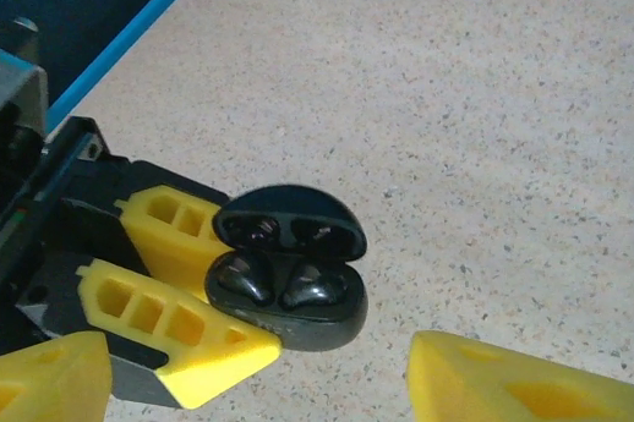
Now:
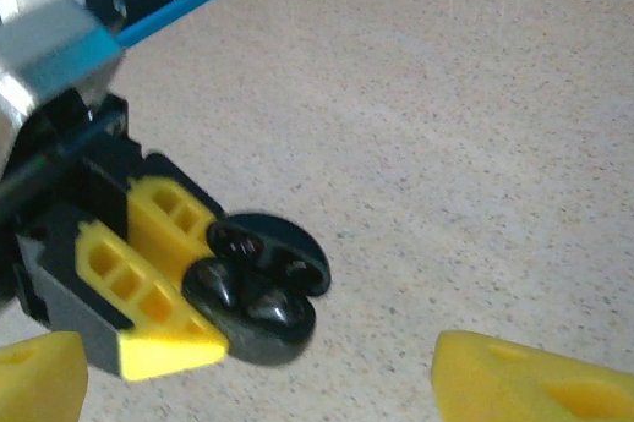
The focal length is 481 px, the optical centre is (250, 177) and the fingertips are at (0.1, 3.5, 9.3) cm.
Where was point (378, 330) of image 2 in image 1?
[452, 294]
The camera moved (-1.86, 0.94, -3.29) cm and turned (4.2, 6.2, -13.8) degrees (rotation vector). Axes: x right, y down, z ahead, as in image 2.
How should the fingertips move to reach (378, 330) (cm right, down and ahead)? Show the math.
In image 1: (452, 294)
Lens distortion: small
With the camera's turn undone = (452, 294) rotated by (-4.2, -6.2, 13.8) degrees = (361, 365)
Shift in y = 365 - 330 = 35 px
Pixels from centre = 365 - 177 = 188 px
Depth = (focal length · move down - pixels from centre · move ahead) / shift = (481 · 0.94 - 188 · (-3.29)) / 35 = (452.14 - (-618.52)) / 35 = 1070.66 / 35 = 30.6 cm
Right of the camera = (x - centre x) · depth / focal length = (378 - 250) · 30.6 / 481 = 8.1 cm
Down from the camera = (y - centre y) · depth / focal length = (330 - 177) · 30.6 / 481 = 9.7 cm
Offset = (right, down, depth) - fingertips = (8.1, 9.7, 30.6) - (0.1, 3.5, 9.3) = (8.0, 6.2, 21.3) cm
Between the fingers? no
